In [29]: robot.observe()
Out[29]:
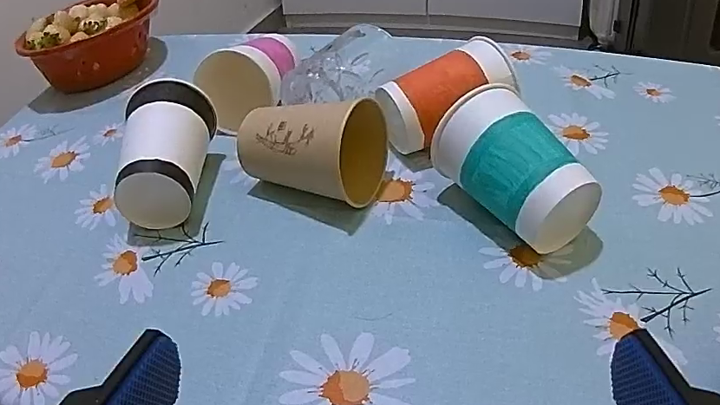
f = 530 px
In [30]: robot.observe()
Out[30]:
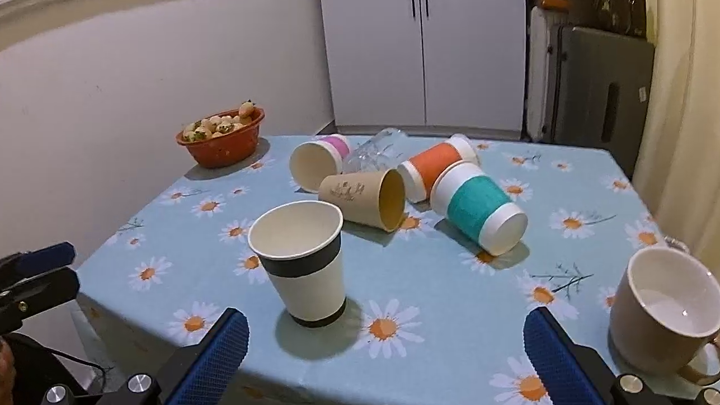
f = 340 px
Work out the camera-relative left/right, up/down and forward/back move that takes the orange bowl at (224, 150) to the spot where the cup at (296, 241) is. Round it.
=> Right: 21 centimetres; down: 14 centimetres; back: 29 centimetres.
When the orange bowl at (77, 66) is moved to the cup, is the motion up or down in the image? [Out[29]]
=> Down.
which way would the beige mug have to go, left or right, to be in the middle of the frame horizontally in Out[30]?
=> Left.
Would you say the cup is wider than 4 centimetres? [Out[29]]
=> Yes.
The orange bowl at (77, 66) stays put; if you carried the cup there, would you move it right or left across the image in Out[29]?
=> Left.
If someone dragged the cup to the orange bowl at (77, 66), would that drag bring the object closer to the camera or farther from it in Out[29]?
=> Farther.
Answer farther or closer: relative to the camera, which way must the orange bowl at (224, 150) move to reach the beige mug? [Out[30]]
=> Closer.
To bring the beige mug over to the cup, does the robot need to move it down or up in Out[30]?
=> Up.
